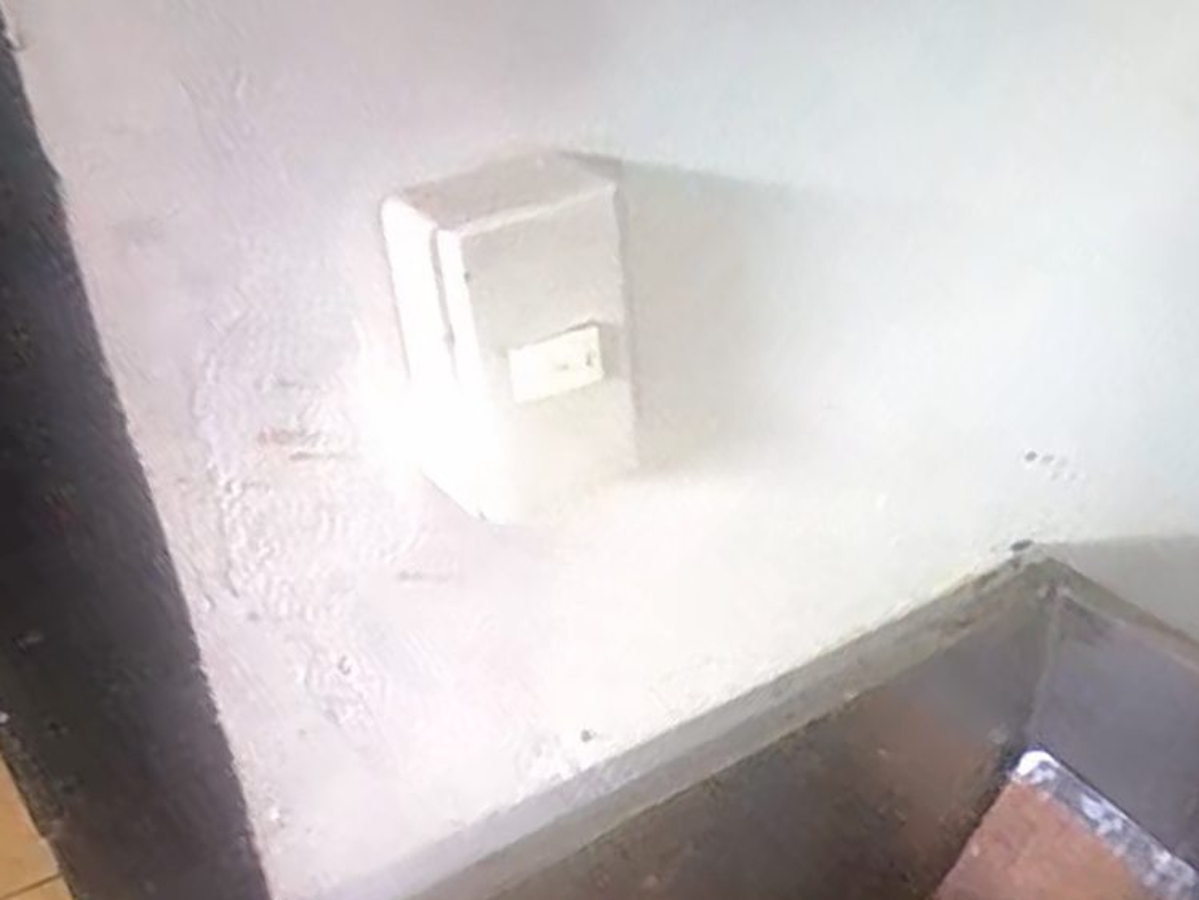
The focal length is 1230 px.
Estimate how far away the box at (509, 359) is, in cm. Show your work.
Endpoints: (492, 164), (549, 511)
Actual size ≈ 13.2 cm
Apparent size = √((549 - 492)² + (511 - 164)²) = 352 px
Depth = focal length · actual size / apparent size = 1230 · 13.2 / 352 = 46.1 cm
